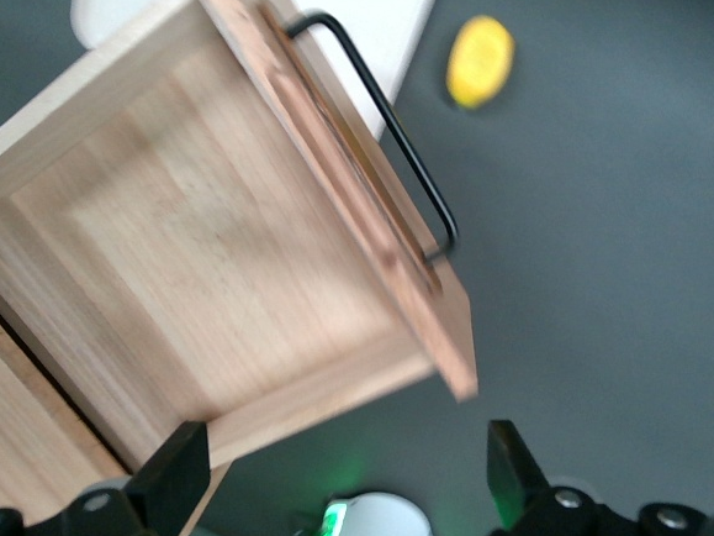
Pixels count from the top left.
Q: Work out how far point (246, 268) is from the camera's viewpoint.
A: 34.2 centimetres.
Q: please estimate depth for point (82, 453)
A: 33.3 centimetres.
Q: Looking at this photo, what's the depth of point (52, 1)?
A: 56.7 centimetres.
